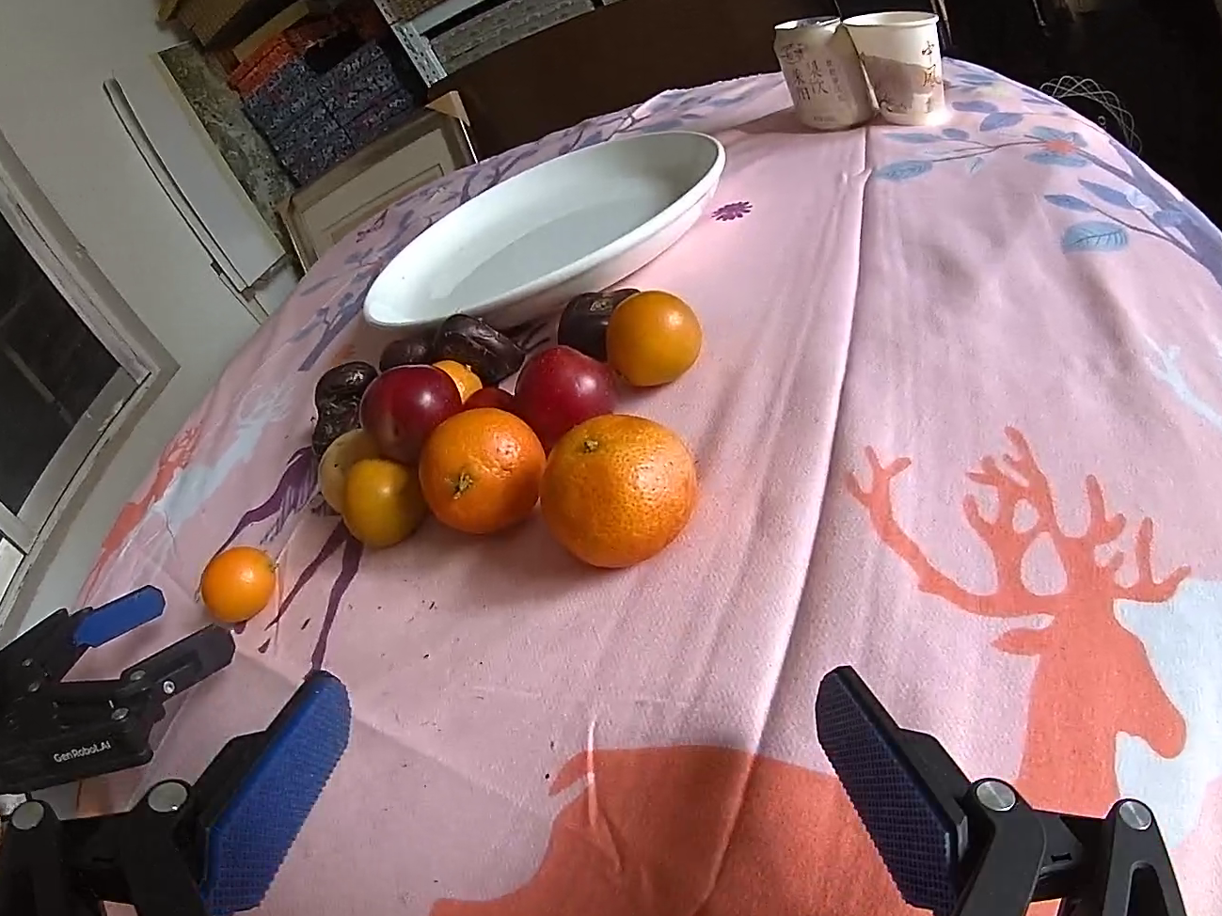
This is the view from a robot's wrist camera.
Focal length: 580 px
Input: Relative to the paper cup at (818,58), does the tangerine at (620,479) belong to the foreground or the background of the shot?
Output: The foreground
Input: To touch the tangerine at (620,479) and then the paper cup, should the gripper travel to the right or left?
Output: Right
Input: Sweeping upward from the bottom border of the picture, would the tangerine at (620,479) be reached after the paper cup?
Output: No
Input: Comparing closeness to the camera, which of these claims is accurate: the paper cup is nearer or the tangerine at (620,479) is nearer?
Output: The tangerine is nearer
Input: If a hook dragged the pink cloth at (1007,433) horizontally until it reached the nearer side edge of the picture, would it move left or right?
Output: Right
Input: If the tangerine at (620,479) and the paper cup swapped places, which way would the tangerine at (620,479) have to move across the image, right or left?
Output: Right
